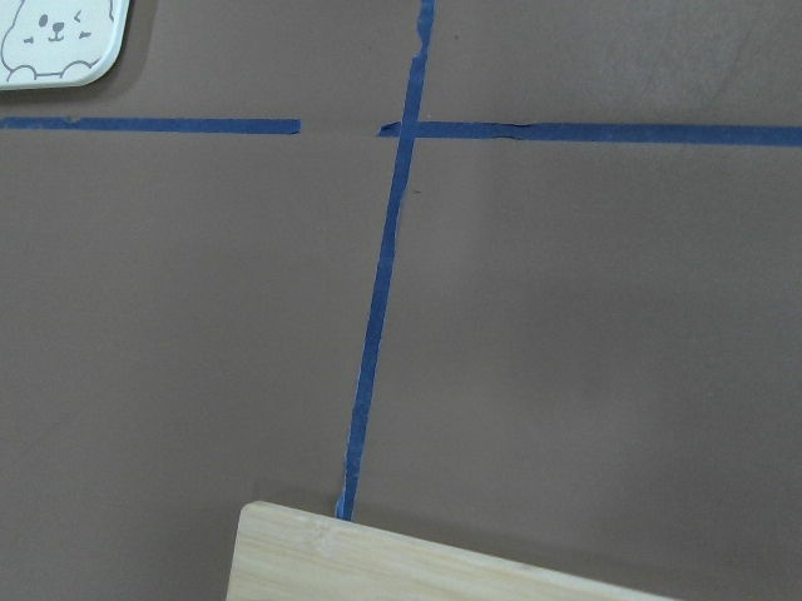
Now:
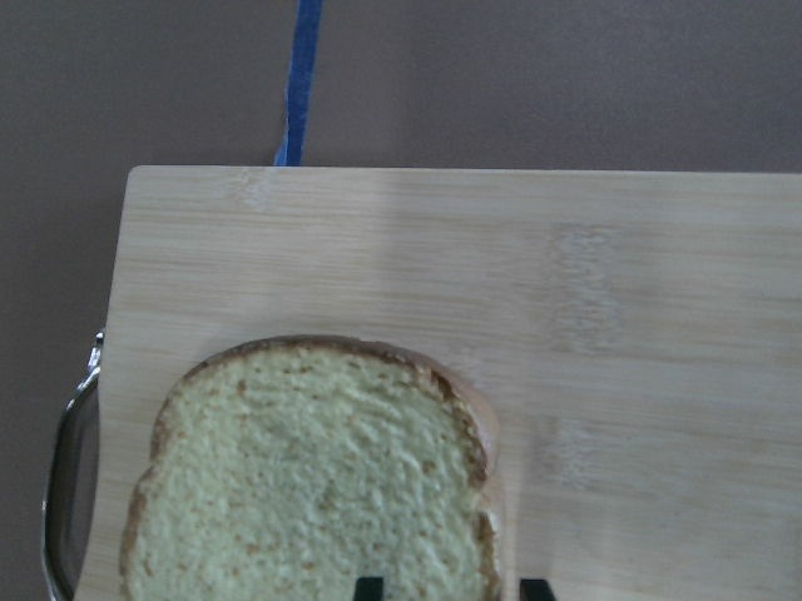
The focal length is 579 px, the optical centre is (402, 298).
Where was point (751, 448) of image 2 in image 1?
out of view
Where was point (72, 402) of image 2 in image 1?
out of view
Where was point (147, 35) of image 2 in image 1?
[253, 391]
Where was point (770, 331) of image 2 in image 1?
out of view
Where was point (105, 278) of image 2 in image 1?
[220, 564]
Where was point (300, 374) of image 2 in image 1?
out of view
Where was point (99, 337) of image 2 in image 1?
out of view
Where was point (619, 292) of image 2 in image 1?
out of view
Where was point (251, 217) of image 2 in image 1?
[320, 560]
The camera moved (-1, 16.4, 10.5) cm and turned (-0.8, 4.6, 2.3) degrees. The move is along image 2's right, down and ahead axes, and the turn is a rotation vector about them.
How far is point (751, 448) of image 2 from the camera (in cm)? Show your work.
Same point in image 1: out of view, so can't triangulate
Depth: about 16.0 cm
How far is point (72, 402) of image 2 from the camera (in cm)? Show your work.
Same point in image 1: out of view, so can't triangulate
Depth: about 22.0 cm
